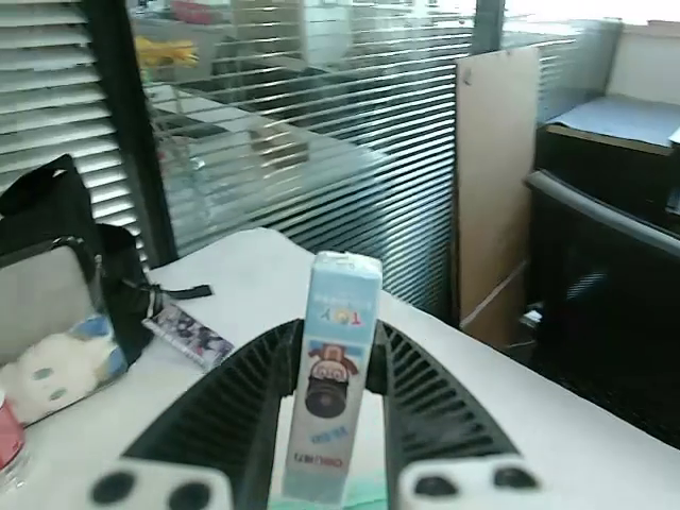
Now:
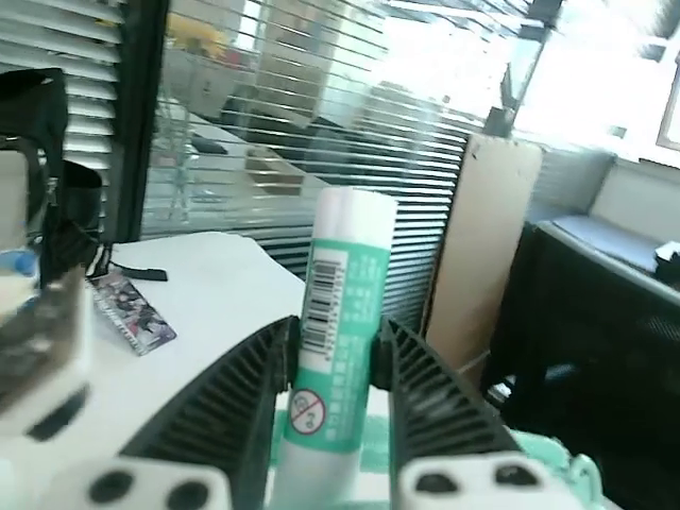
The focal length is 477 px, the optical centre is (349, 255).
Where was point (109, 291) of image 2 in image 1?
[170, 324]
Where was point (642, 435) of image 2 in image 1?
[654, 340]
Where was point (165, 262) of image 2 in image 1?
[206, 276]
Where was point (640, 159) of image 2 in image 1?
[649, 22]
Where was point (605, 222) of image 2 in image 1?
[623, 100]
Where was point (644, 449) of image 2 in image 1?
[658, 352]
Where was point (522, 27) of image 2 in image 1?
out of view
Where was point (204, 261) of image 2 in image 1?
[238, 265]
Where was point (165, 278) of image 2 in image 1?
[210, 292]
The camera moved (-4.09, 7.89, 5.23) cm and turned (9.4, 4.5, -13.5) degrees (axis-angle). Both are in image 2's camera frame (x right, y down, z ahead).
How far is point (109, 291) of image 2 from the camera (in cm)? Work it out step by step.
Match in image 1: (170, 324)
Lens distortion: small
With the camera's turn undone = (170, 324) rotated by (-9.4, -4.5, 13.5) degrees = (98, 358)
Disparity in y = 358 - 291 = 67 px
Pixels from centre = 358 - 255 = 103 px
Depth = (focal length * move down - pixels from centre * move ahead) / disparity = (477 * 7.89 - 103 * 5.23) / 67 = (3763.53 - 538.69) / 67 = 3224.84 / 67 = 48.1 cm
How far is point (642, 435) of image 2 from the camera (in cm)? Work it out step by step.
Match in image 1: (654, 340)
Lens distortion: small
With the camera's turn undone = (654, 340) rotated by (-9.4, -4.5, 13.5) degrees = (582, 484)
Disparity in x = 582 - 642 = -60 px
Pixels from centre = 582 - 349 = 233 px
Depth = (focal length * move right - pixels from centre * move ahead) / disparity = (477 * (-4.09) - 233 * 5.23) / (-60) = (-1950.93 - 1218.59) / (-60) = -3169.52 / (-60) = 52.8 cm
